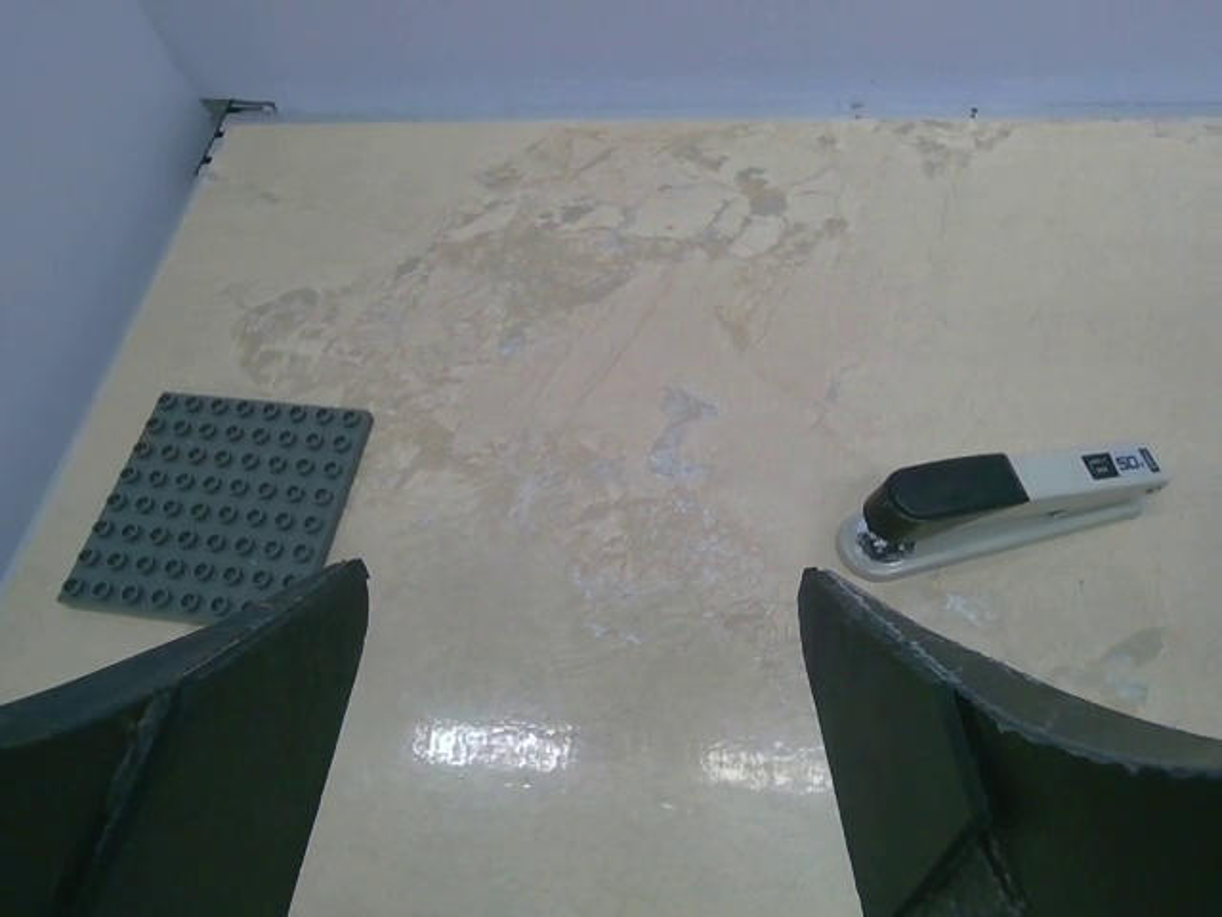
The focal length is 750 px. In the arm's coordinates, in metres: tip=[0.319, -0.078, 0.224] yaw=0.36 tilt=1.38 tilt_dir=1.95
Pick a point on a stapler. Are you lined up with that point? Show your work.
Stapler: pixel (951, 511)
Where the gripper would land if it went straight down: (634, 764)
Error right in the image ≈ 0.138 m
Error up in the image ≈ 0.089 m
Image right, in the arm's axes = (cos(yaw), sin(yaw)) = (cos(0.36), sin(0.36)) = (0.936, 0.352)
Image up, in the arm's axes = (-sin(yaw), cos(yaw)) = (-0.352, 0.936)
Move = error right × image right + error up × image up = 0.138 × (0.936, 0.352) + 0.089 × (-0.352, 0.936) = (0.098, 0.132) m
Target = tip + move = (0.319, -0.078) + (0.098, 0.132) = (0.417, 0.054) m
Distance to move = √(0.098² + 0.132²) = 0.164 m
Lined up (within 0.02 m)? 0.164 ≥ 0.02, so no
